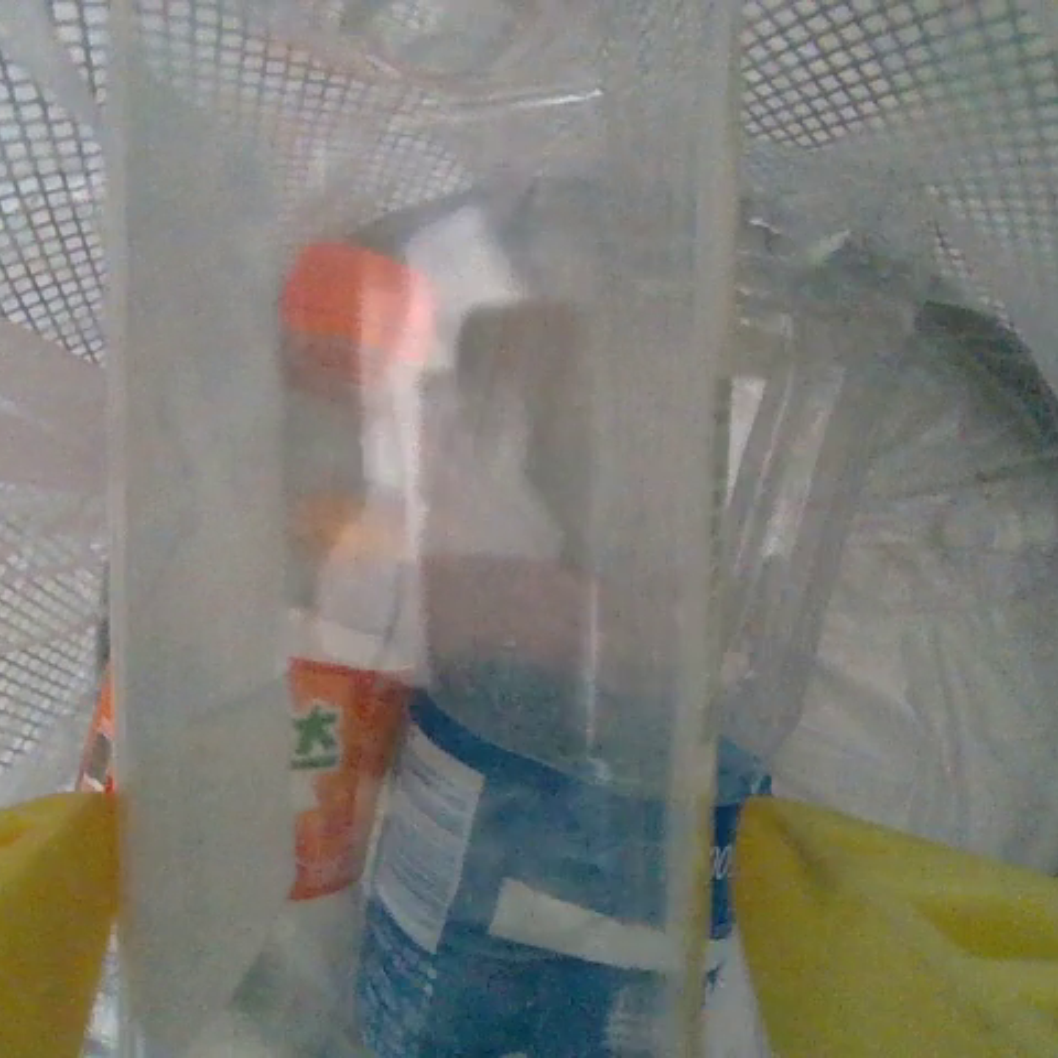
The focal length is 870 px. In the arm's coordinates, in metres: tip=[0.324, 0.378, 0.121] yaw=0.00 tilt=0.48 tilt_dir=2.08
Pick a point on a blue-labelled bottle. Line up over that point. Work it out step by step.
Blue-labelled bottle: pixel (530, 884)
Spot straight below the gripper: (536, 658)
Offset right in the picture ≈ 0.006 m
Offset up in the picture ≈ -0.026 m
Picture right, in the arm's axes = (cos(yaw), sin(yaw)) = (cos(0.00), sin(0.00)) = (1.000, 0.000)
Picture up, in the arm's axes = (-sin(yaw), cos(yaw)) = (0.000, 1.000)
Move = offset right × picture right + offset up × picture up = 0.006 × (1.000, 0.000) + (-0.026) × (0.000, 1.000) = (0.006, -0.026) m
Goal = tip + move = (0.324, 0.378) + (0.006, -0.026) = (0.330, 0.352) m
Length of the move = √(0.006² + (-0.026)²) = 0.027 m
Already lined up (within 0.02 m)? 0.027 ≥ 0.02, so no
